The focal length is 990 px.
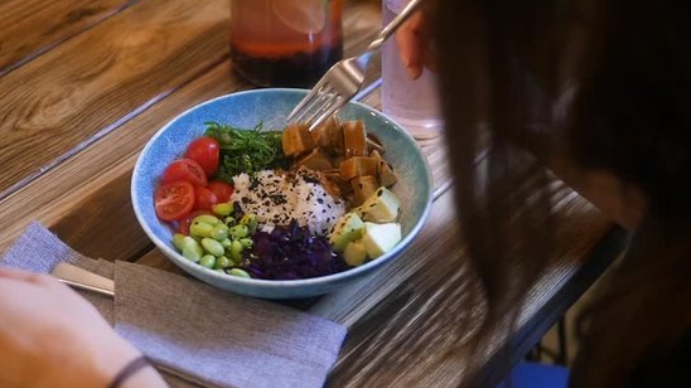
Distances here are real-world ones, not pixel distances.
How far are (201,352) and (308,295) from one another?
0.10 metres

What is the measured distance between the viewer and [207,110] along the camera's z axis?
0.98 m

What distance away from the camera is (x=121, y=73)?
3.61 ft

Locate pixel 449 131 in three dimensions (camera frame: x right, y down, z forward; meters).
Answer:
(0.08, -0.05, 0.72)

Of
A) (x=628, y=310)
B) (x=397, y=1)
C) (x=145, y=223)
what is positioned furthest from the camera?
(x=397, y=1)

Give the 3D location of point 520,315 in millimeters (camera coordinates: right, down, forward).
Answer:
(148, 103, 840)

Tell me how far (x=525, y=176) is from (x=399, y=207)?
18cm

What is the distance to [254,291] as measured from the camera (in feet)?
2.67

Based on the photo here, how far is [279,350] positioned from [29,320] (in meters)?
0.19

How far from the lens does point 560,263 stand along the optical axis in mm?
887

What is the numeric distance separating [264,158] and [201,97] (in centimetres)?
16

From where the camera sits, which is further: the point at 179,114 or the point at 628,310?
the point at 179,114

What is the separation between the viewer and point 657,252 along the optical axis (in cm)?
69

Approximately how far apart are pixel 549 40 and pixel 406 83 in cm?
36

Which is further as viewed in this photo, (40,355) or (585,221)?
(585,221)

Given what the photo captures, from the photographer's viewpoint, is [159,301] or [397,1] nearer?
[159,301]

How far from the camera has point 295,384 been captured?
30.1 inches

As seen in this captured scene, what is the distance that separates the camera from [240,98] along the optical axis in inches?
39.3

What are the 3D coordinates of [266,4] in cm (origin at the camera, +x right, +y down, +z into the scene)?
(-8, -20, 102)

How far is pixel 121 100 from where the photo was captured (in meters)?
1.06

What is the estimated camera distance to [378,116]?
3.22 ft

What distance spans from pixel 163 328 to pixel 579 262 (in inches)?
14.6

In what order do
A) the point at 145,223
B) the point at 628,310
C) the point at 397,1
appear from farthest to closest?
1. the point at 397,1
2. the point at 145,223
3. the point at 628,310
